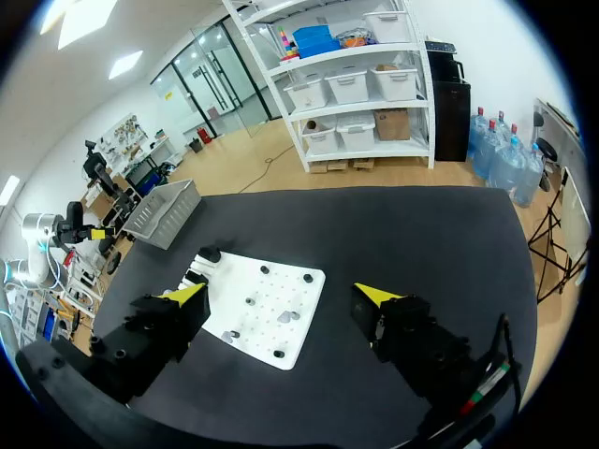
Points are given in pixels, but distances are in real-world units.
The vector from the spot at column 450, row 148 to the spot at column 208, row 111 has a length of four hundred twenty-four centimetres.
In this image, the depth of the spot at column 255, row 64 is roughly two hundred fifty-eight centimetres.
The camera depth at the spot at column 170, row 256 is forty-seven centimetres.
From the spot at column 170, row 256 to the spot at column 255, row 64 it is three hundred forty-five centimetres.
In this image, the spot at column 208, row 111 is behind the spot at column 270, row 62 by roughly two hundred thirty-four centimetres.
In terms of distance to the camera, between the spot at column 219, row 161 and the spot at column 383, row 352 the larger belongs to the spot at column 219, row 161.
The depth of the spot at column 450, row 148 is one hundred twelve centimetres.
